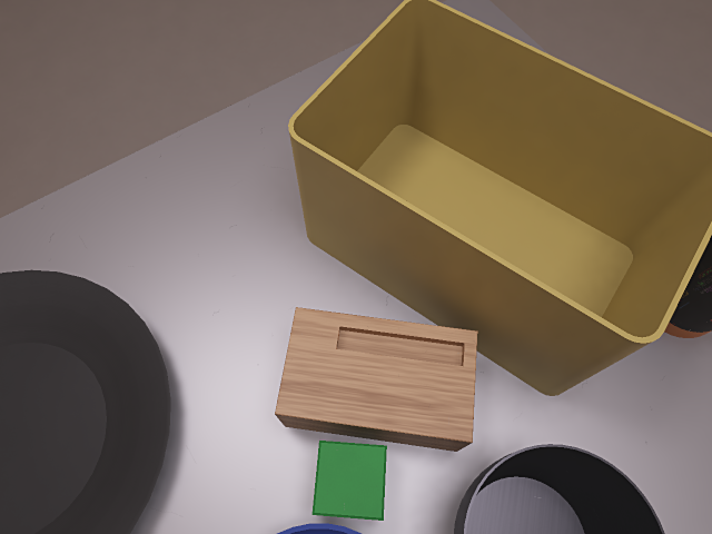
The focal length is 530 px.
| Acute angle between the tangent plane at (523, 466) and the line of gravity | 16° |
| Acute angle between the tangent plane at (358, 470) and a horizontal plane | 0° |
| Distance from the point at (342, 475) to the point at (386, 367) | 7.0 cm |
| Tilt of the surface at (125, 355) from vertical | 66° |
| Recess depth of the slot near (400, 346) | 0.8 cm |
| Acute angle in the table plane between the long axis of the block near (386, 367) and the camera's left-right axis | 8° |
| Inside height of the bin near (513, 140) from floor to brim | 13.1 cm |
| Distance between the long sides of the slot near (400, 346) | 1.6 cm |
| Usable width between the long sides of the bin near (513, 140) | 14.4 cm |
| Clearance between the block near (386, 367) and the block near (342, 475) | 0.7 cm |
